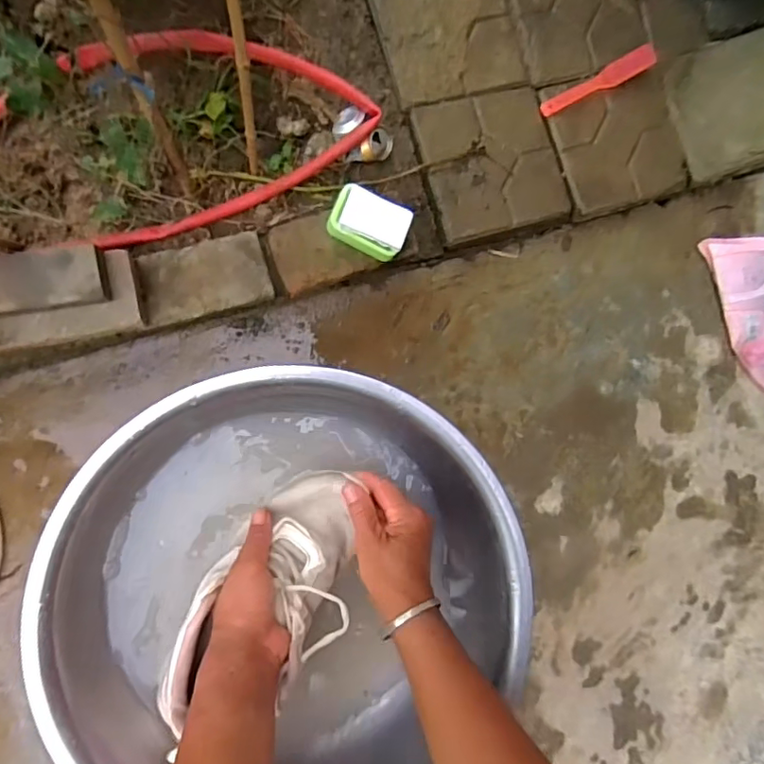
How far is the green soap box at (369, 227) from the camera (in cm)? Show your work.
Edges: (333, 205), (406, 240)
True span across the view ≈ 12.6 cm
Span in pixels = √((406 − 333)² + (240 − 205)²) = 81 px
Focal length ≈ 550 px
Depth = focal length × true span / span in pixels = 550 × 12.6 / 81 = 85.6 cm
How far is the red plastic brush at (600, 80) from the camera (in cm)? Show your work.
Edges: (541, 115), (655, 51)
True span across the view ≈ 23.5 cm
Span in pixels = √((655 − 541)² + (115 − 51)²) = 131 px
Depth = focal length × true span / span in pixels = 550 × 23.5 / 131 = 98.7 cm
